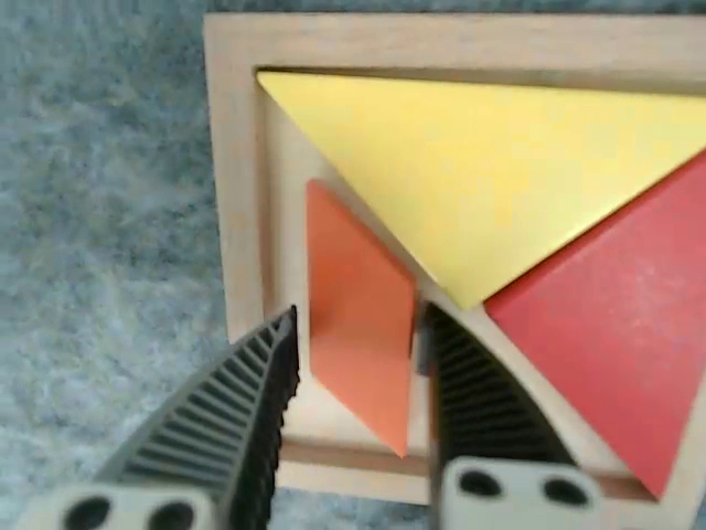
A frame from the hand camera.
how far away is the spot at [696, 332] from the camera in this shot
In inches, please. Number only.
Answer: 4.3
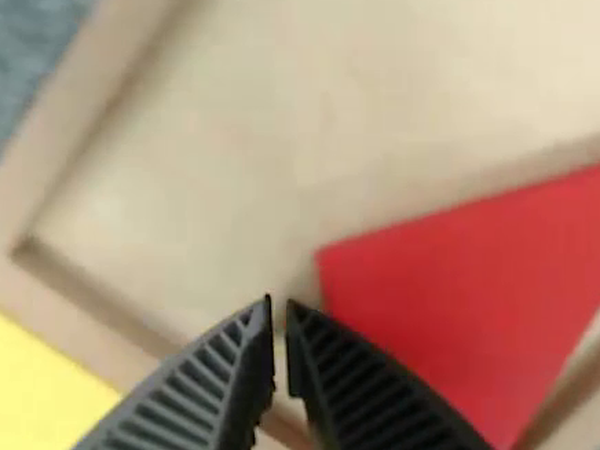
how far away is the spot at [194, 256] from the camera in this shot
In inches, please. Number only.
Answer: 4.6
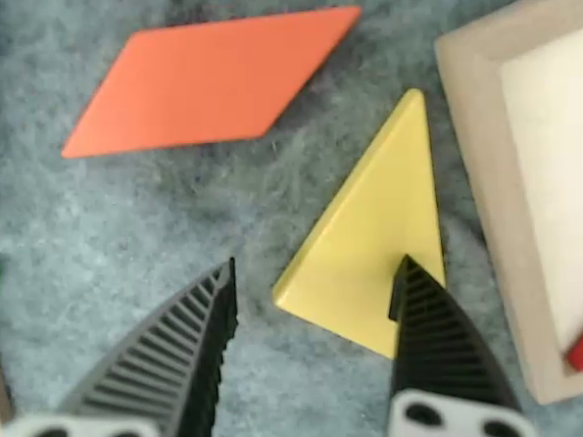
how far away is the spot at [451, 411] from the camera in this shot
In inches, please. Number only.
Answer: 2.8
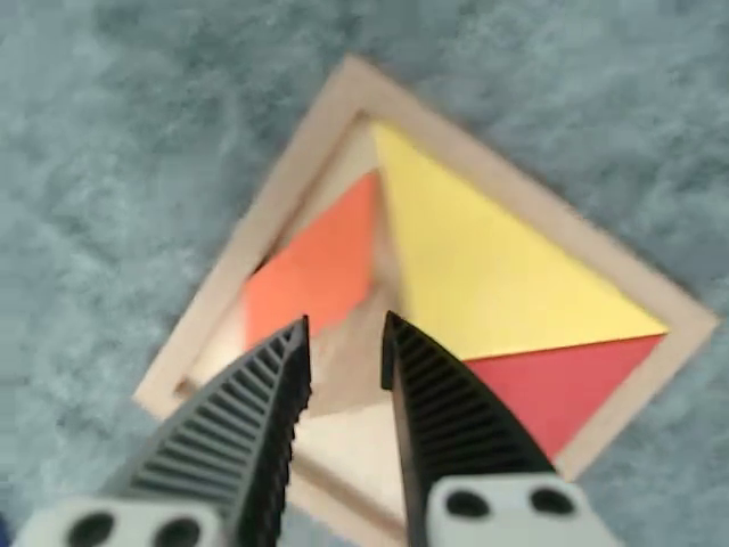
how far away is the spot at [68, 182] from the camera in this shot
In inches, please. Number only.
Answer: 5.8
